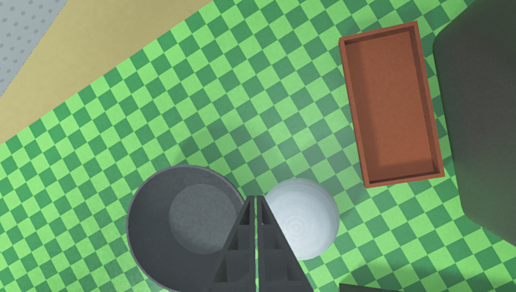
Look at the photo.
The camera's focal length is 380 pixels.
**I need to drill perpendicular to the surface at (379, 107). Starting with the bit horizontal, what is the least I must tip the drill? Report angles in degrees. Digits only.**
90

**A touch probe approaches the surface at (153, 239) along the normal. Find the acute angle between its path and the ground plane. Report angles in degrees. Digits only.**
30

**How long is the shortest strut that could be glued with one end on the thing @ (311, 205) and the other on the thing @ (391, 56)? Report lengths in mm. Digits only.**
24

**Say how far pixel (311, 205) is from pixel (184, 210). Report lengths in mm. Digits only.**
113

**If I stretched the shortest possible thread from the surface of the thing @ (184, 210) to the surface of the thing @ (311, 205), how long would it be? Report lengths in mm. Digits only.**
5

